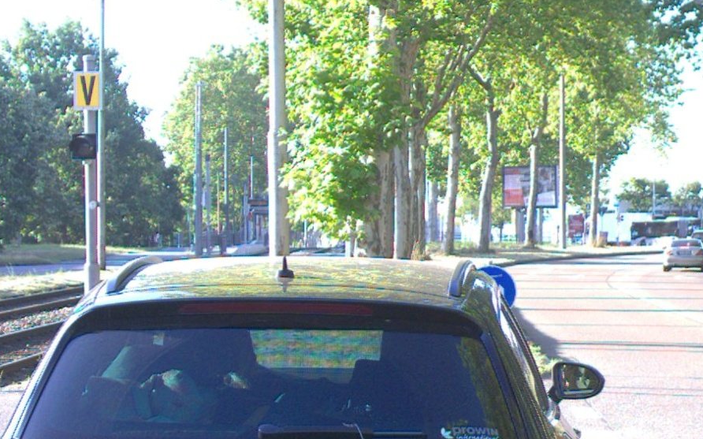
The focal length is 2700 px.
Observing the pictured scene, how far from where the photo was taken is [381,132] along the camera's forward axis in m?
40.6

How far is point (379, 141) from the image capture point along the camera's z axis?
40.7 meters

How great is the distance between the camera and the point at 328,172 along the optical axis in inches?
1614

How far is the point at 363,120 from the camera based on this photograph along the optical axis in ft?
135
